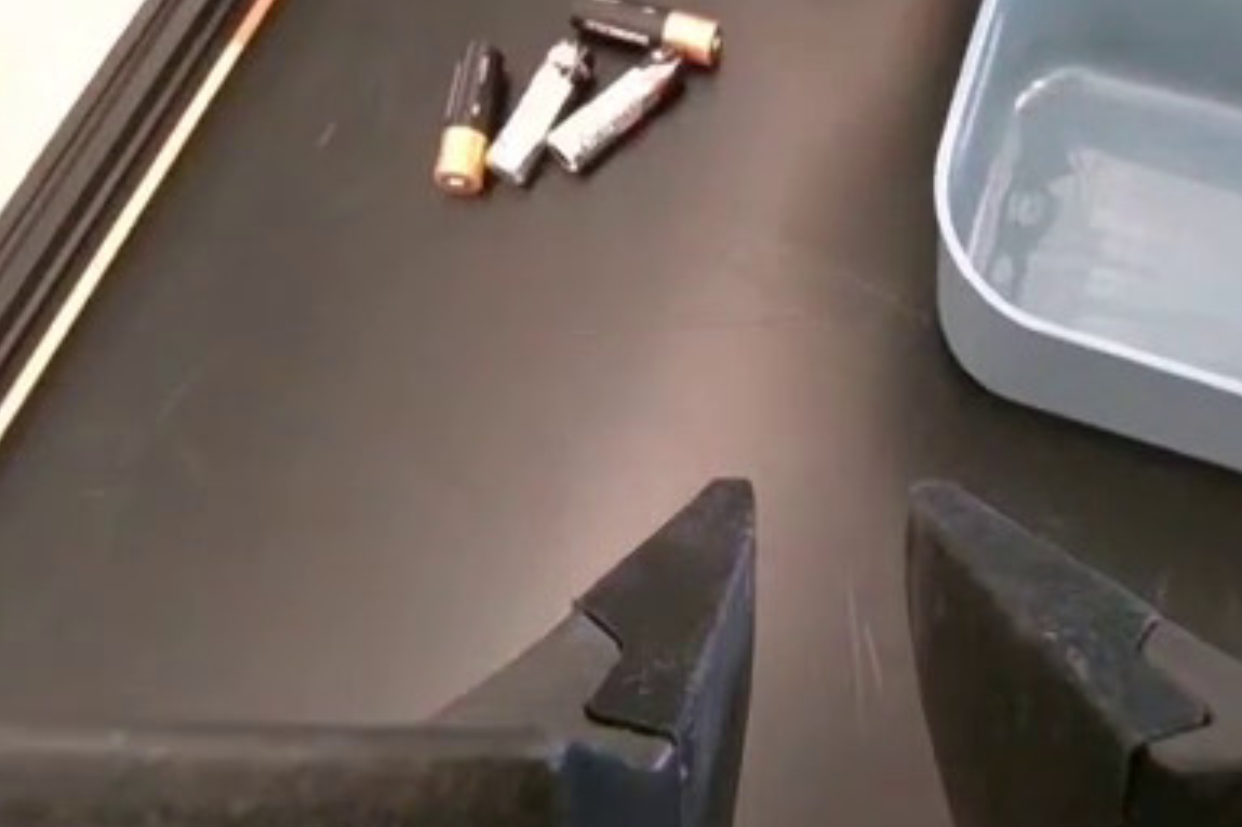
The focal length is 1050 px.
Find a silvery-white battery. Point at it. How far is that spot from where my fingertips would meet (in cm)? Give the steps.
Where the fingertips would meet: pixel (832, 538), depth ≈ 11.0 cm
Silvery-white battery: pixel (565, 69), depth ≈ 33.1 cm
Ahead = object depth − fingertip depth = 33.1 − 11.0 = 22.1 cm
Right of the fingertips ≈ -6.4 cm
Down from the fingertips ≈ -10.9 cm
Total distance = √(ahead² + right² + down²) = √(22.1² + (-6.4)² + (-10.9)²) = 25.5 cm
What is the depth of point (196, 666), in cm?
28.1
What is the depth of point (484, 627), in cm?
28.4
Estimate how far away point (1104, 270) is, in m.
0.313
